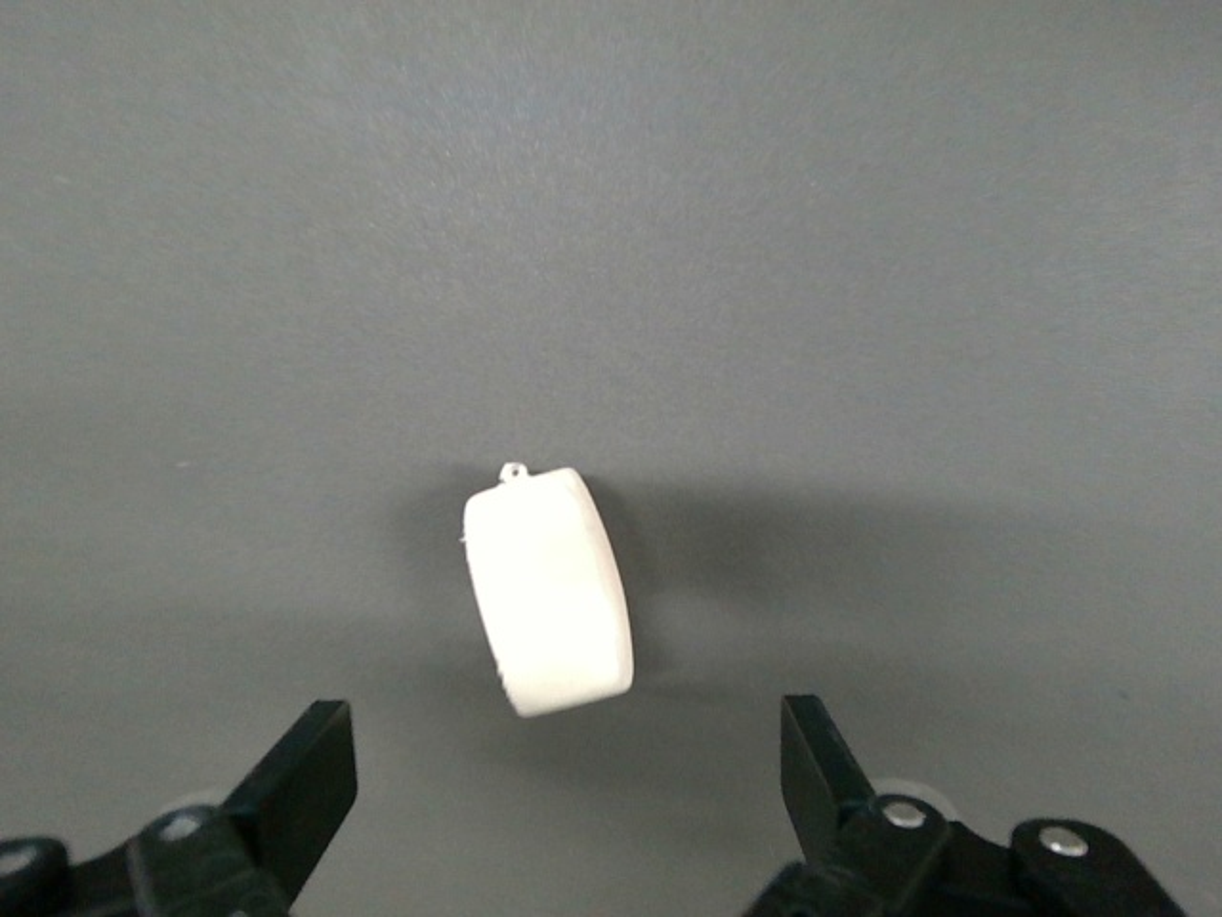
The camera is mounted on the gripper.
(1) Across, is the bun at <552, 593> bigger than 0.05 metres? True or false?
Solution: False.
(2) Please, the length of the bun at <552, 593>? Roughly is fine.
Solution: 0.07 metres.
